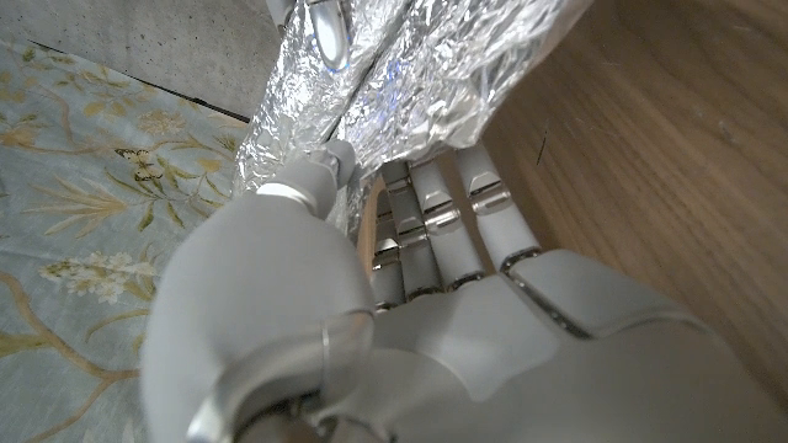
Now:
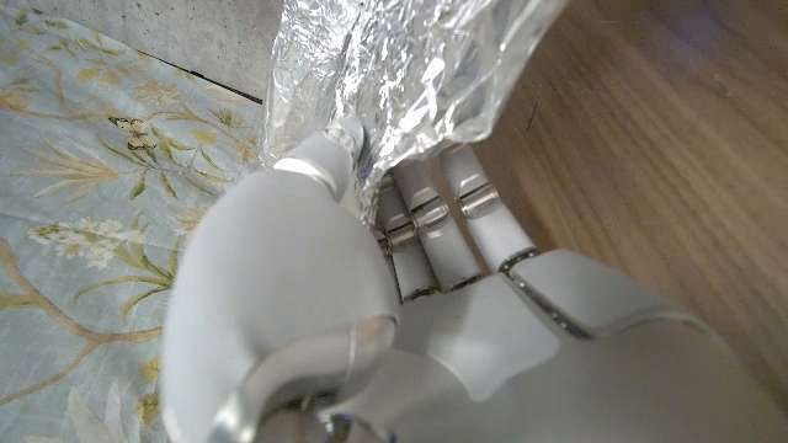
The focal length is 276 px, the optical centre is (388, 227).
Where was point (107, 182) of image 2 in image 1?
[116, 215]
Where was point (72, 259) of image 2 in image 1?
[83, 295]
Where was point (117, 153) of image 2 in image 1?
[125, 185]
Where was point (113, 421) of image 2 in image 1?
out of view
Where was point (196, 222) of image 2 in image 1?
hidden
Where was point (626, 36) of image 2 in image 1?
[629, 78]
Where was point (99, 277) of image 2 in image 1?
[110, 313]
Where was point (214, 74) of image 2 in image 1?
[216, 99]
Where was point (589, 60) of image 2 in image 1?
[594, 99]
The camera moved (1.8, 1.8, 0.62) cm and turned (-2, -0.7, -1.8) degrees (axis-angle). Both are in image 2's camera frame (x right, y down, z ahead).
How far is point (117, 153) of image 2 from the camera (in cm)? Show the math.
In image 1: (125, 185)
Lens distortion: small
Corrected for the turn = (125, 185) rotated by (2, 0.7, 1.8) degrees = (131, 167)
Parallax in x = 131 − 117 = 14 px
Pixels from centre = 131 − 388 = -257 px
Depth = (focal length × move right − pixels from centre × move ahead) / parallax = (276 × 1.8 − (-257) × 0.62) / 14 = (496.8 − (-159.34)) / 14 = 656.14 / 14 = 46.9 cm
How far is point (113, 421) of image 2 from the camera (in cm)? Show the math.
In image 1: out of view, so can't triangulate
Estimated depth ≈ 29.5 cm
